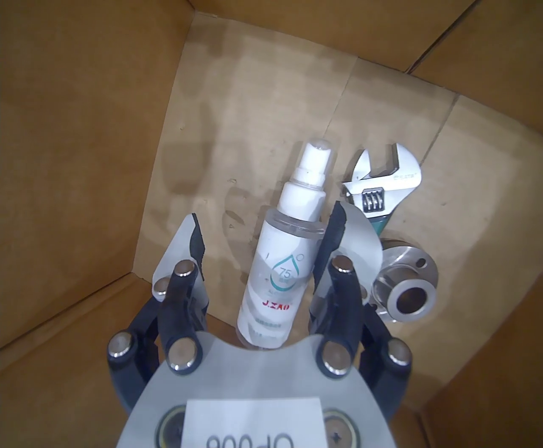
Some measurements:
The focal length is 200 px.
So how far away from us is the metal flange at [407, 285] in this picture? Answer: 119 mm.
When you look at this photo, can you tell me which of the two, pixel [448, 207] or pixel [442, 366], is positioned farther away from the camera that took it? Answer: Pixel [442, 366].
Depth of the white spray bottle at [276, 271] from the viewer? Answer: 117 mm.
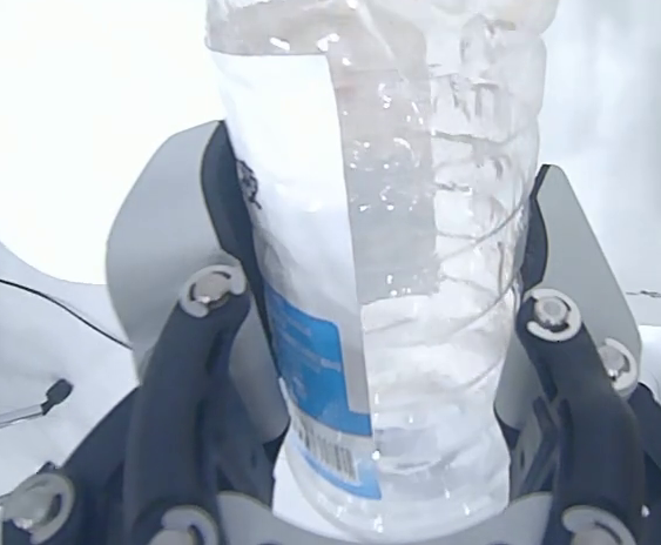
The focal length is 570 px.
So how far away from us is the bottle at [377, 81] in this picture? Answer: 78 mm.
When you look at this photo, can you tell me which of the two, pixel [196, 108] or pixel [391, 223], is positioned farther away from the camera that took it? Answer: Pixel [196, 108].
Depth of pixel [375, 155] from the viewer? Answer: 85 mm.
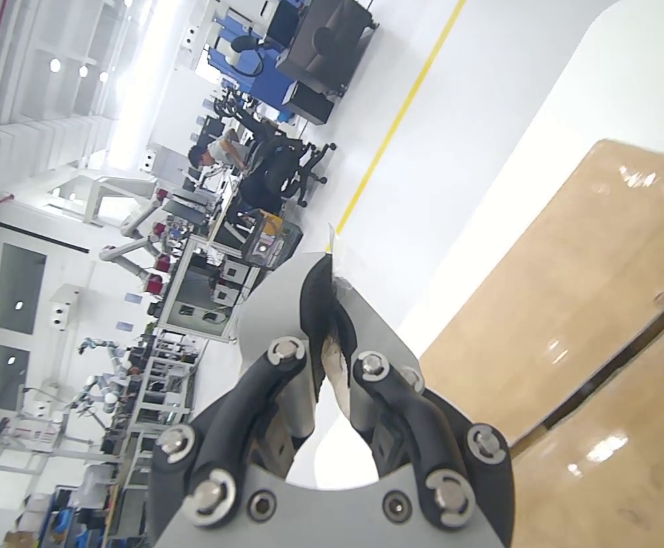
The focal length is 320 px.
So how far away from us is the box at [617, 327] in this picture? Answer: 191 mm.
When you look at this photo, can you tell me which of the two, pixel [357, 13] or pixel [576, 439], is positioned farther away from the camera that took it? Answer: Pixel [357, 13].
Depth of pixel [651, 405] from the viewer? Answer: 164 mm.
